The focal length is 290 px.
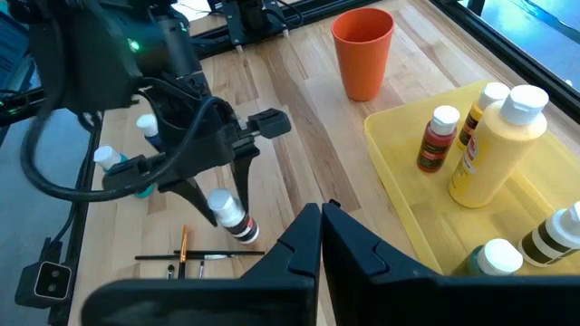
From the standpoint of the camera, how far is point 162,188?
0.272 m

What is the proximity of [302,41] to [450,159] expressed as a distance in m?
0.390

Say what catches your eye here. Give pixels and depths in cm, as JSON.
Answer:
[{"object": "bottle", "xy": [234, 220], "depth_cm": 32.6}]

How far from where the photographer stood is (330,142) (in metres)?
0.456

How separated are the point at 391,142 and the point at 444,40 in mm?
269

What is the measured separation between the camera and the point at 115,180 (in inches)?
9.96

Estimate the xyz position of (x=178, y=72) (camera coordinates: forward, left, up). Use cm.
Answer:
(24.4, 9.8, 7.5)

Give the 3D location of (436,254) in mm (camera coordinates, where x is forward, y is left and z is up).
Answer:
(338, -162, -107)

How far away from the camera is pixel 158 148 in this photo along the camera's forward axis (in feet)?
1.434

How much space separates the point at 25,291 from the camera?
34.5 cm

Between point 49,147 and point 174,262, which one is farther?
point 49,147

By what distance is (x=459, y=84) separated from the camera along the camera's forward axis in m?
0.476

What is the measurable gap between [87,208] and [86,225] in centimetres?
3.4

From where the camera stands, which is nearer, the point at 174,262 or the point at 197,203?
the point at 197,203

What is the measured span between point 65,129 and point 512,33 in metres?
2.265

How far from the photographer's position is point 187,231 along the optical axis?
0.412 metres

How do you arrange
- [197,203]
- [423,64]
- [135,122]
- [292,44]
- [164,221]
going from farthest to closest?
1. [292,44]
2. [135,122]
3. [423,64]
4. [164,221]
5. [197,203]

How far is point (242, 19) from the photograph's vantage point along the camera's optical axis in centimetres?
64.0
